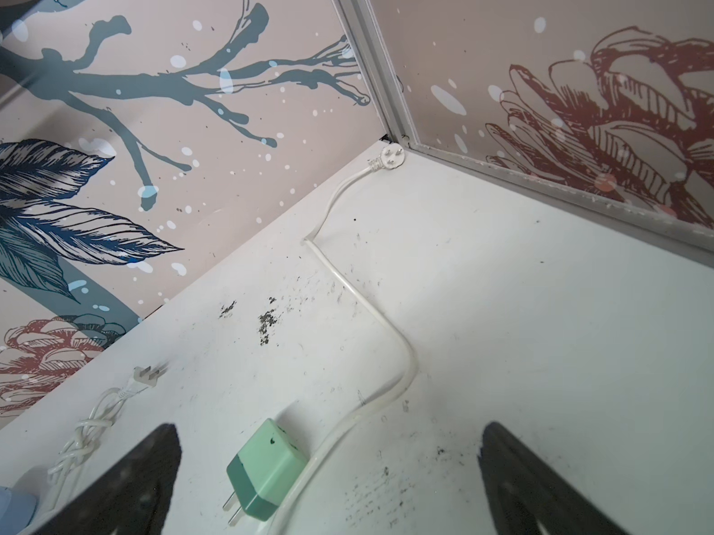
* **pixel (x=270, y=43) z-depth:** 435mm.
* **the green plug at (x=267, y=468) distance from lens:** 205mm.
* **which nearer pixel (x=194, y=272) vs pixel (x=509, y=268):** Pixel (x=509, y=268).
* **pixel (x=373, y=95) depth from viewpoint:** 520mm.
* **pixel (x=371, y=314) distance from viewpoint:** 287mm.
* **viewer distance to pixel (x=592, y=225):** 247mm.
